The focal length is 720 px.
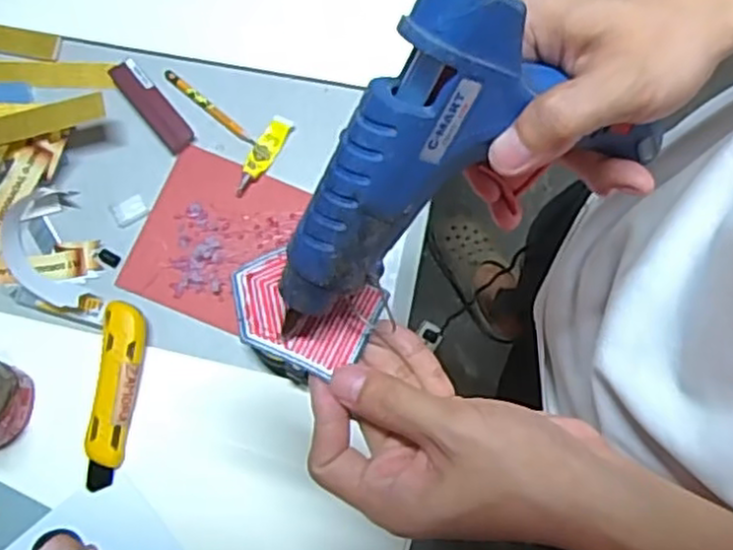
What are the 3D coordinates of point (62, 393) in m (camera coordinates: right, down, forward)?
(-0.250, 0.098, 0.593)

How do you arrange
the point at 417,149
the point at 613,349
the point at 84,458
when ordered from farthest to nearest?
the point at 84,458 > the point at 613,349 > the point at 417,149

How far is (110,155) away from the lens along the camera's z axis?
0.637 m

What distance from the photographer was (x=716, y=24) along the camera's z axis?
0.276 m

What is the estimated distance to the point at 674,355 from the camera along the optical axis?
0.350m

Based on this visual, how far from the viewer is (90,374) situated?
59.8 centimetres

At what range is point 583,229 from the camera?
477 millimetres

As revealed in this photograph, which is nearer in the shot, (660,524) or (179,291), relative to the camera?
(660,524)

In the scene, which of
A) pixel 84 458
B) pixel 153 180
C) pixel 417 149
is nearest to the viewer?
pixel 417 149

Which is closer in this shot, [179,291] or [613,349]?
[613,349]

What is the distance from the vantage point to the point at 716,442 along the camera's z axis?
322 mm

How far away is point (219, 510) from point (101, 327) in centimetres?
17.6

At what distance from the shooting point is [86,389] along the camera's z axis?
23.37 inches

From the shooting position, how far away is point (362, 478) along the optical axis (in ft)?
1.028

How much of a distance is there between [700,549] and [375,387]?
0.143 meters

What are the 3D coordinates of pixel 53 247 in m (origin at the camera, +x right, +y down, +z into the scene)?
(-0.269, -0.023, 0.618)

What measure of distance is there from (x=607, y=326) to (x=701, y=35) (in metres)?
0.157

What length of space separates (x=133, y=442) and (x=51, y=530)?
9.1cm

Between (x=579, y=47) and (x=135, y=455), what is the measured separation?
18.13 inches

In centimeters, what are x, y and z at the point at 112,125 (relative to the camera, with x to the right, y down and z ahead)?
(-22.6, -13.3, 64.1)

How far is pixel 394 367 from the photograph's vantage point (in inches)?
13.39
